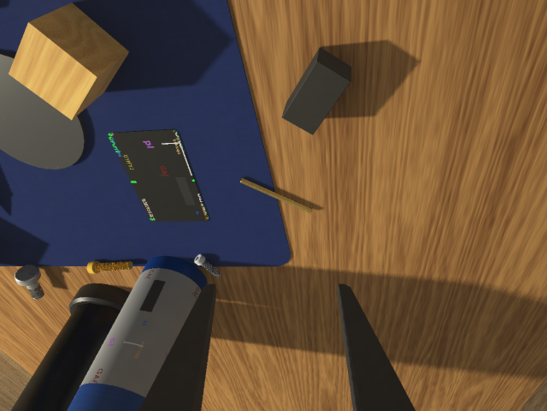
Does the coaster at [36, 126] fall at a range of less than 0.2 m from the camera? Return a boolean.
false

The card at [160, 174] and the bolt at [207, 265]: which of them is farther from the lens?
the bolt

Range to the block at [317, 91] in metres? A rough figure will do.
approx. 0.20 m

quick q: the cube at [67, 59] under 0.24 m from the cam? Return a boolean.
true

